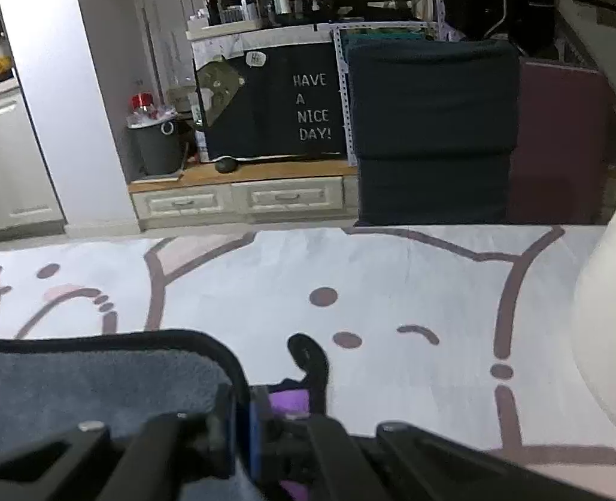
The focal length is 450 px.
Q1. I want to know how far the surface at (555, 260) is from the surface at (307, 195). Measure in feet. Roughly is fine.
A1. roughly 5 ft

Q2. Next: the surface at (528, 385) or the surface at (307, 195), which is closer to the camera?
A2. That's the surface at (528, 385).

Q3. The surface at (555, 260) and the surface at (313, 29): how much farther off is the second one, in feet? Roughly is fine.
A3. Roughly 4 ft farther from the camera.

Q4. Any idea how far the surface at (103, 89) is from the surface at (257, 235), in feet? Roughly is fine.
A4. I'd say 6 ft.

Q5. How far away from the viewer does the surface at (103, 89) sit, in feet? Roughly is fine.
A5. Around 6 ft.

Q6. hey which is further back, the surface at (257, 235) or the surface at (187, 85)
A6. The more distant is the surface at (187, 85).

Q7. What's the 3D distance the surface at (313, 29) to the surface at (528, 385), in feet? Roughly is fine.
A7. Close to 5 ft.

